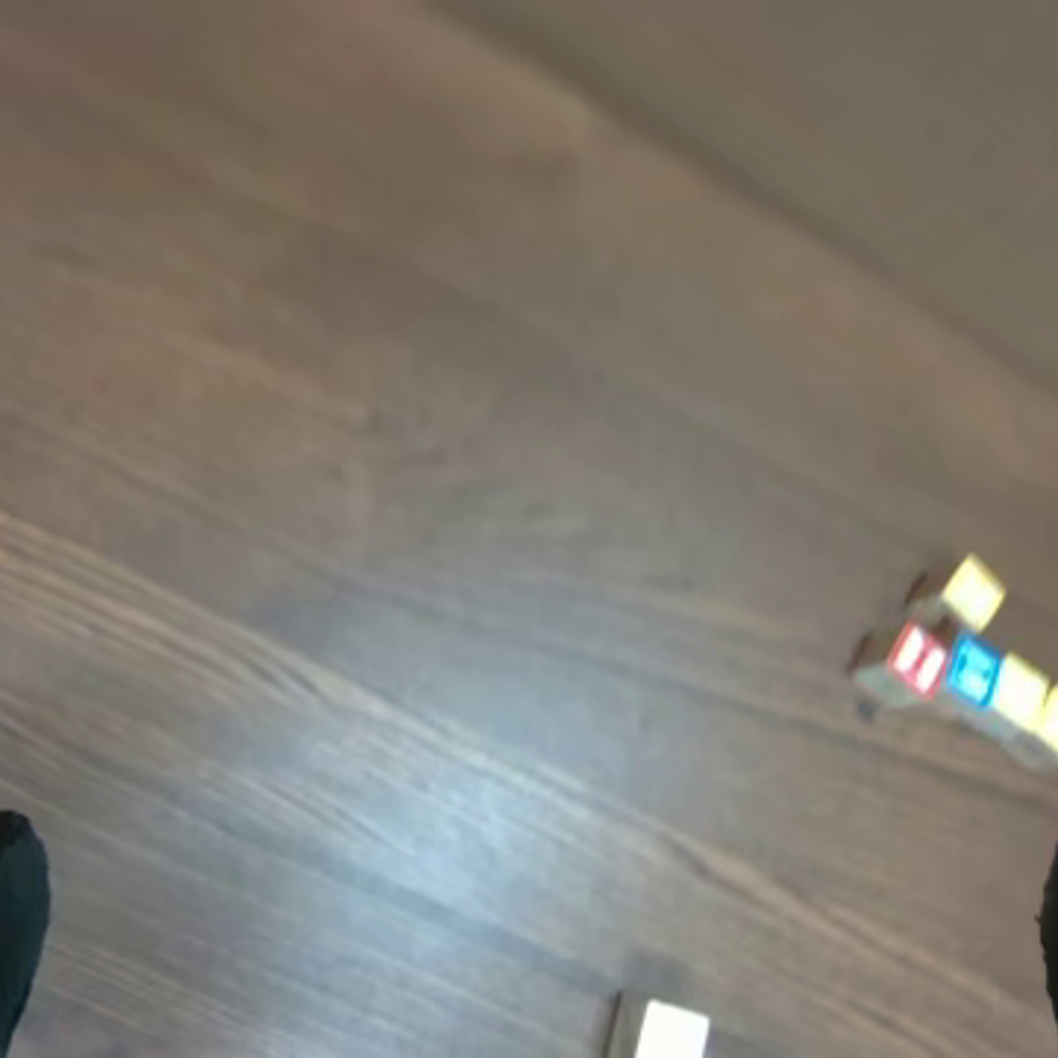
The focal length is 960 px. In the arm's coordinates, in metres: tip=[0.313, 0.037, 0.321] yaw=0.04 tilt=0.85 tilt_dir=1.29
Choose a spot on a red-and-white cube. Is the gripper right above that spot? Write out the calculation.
Red-and-white cube: at (897, 671)
Spot straight below the gripper: (260, 864)
Offset right in the image ≈ 0.301 m
Offset up in the image ≈ 0.095 m
Image right, in the arm's axes = (cos(yaw), sin(yaw)) = (cos(0.04), sin(0.04)) = (0.999, 0.040)
Image up, in the arm's axes = (-sin(yaw), cos(yaw)) = (-0.040, 0.999)
Move = offset right × image right + offset up × image up = 0.301 × (0.999, 0.040) + 0.095 × (-0.040, 0.999) = (0.297, 0.107) m
Target = tip + move = (0.313, 0.037) + (0.297, 0.107) = (0.610, 0.144) m
Distance to move = √(0.297² + 0.107²) = 0.316 m
Lined up (within 0.02 m)? 0.316 ≥ 0.02, so no
